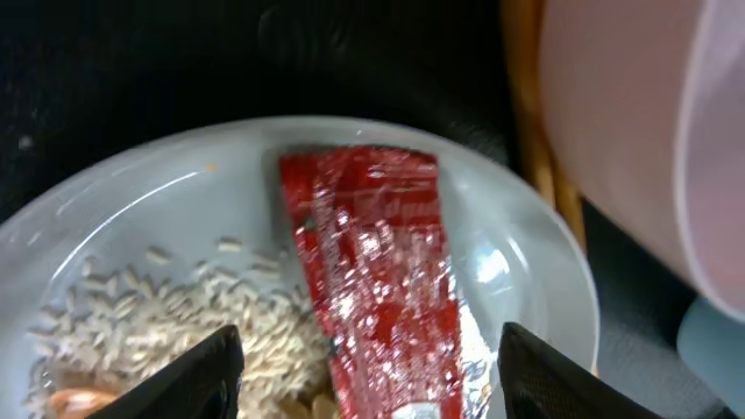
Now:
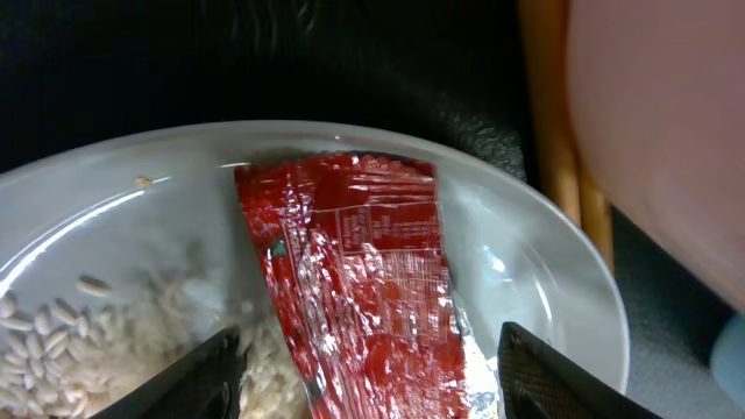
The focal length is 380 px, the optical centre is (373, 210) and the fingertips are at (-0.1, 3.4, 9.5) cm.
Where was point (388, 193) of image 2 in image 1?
[398, 180]
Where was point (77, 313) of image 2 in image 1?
[140, 279]
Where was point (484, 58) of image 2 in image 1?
[476, 75]
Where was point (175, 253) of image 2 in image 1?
[228, 224]
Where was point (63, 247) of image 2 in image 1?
[144, 217]
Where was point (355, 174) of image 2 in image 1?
[372, 163]
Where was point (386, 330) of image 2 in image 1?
[394, 298]
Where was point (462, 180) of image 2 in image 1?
[459, 171]
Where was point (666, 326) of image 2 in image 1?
[638, 309]
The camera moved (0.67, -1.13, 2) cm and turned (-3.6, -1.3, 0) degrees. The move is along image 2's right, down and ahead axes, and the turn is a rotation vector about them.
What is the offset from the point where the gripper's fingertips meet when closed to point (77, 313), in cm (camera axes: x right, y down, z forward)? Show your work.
In image 1: (140, 279)
Lens distortion: small
Without the rotation = (140, 279) rotated by (3.6, 1.3, 0) degrees = (154, 254)
Disparity in x = 154 - 77 = 77 px
Pixels from centre = 154 - 373 = -219 px
Depth = (focal length * move right - pixels from centre * move ahead) / disparity = (380 * 0.67 - (-219) * 2) / 77 = (254.6 - (-438)) / 77 = 692.6 / 77 = 9.0 cm
Right of the camera = (x - centre x) * depth / focal length = (77 - 373) * 9.0 / 380 = -7.0 cm
Down from the camera = (y - centre y) * depth / focal length = (313 - 210) * 9.0 / 380 = 2.4 cm
From the fingertips = (right, down, depth) - fingertips = (-7.0, 2.4, 9.0) - (-0.1, 3.4, 9.5) = (-6.9, -1.0, -0.5) cm
Between the fingers? no
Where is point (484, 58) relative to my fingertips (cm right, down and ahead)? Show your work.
In image 1: (476, 75)
Lens distortion: small
Without the rotation = (476, 75) rotated by (3.6, 1.3, 0) degrees = (488, 46)
Disparity in y = 46 - 58 = -12 px
Pixels from centre = 46 - 210 = -164 px
Depth = (focal length * move down - pixels from centre * move ahead) / disparity = (380 * (-1.13) - (-164) * 2) / (-12) = (-429.4 - (-328)) / (-12) = -101.4 / (-12) = 8.5 cm
Right of the camera = (x - centre x) * depth / focal length = (484 - 373) * 8.5 / 380 = 2.5 cm
Down from the camera = (y - centre y) * depth / focal length = (58 - 210) * 8.5 / 380 = -3.4 cm
From the fingertips = (right, down, depth) - fingertips = (2.5, -3.4, 8.5) - (-0.1, 3.4, 9.5) = (2.6, -6.8, -1.0) cm
Between the fingers? no
